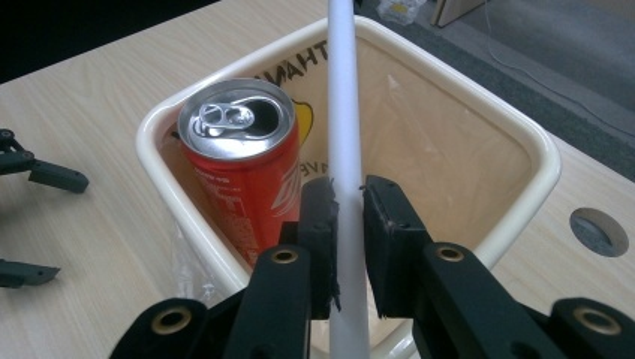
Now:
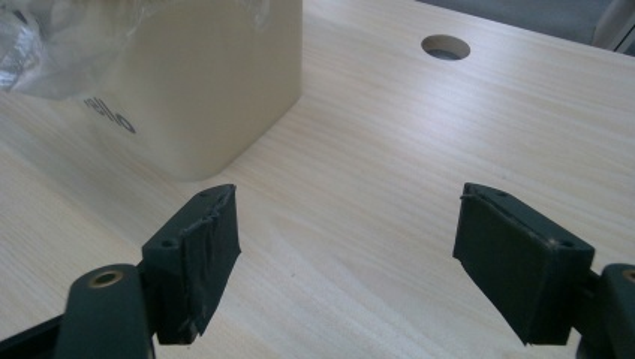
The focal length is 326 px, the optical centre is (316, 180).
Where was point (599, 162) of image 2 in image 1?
out of view
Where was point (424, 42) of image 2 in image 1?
[574, 214]
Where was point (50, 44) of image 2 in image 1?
hidden
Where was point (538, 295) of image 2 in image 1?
on the gripper
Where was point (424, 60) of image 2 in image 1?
[571, 248]
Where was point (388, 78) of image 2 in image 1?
[528, 268]
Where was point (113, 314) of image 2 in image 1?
on the gripper
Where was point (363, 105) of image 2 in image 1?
hidden
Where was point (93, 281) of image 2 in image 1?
on the gripper
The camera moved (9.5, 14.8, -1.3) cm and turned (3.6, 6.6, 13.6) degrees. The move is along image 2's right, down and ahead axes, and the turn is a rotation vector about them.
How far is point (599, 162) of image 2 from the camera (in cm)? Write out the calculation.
Match in image 1: out of view, so can't triangulate
Depth ≈ 24.4 cm
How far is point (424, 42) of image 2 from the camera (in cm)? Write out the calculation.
Match in image 1: (574, 214)
Lens distortion: small
Without the rotation = (574, 214) rotated by (-3.6, -6.6, -13.6) degrees = (522, 178)
Disparity in y = 178 - 42 = 136 px
Pixels from centre = 178 - 180 = -2 px
Depth = (focal length * move down - pixels from centre * move ahead) / disparity = (326 * 14.8 - (-2) * (-1.3)) / 136 = (4824.8 - 2.6) / 136 = 4822.2 / 136 = 35.5 cm
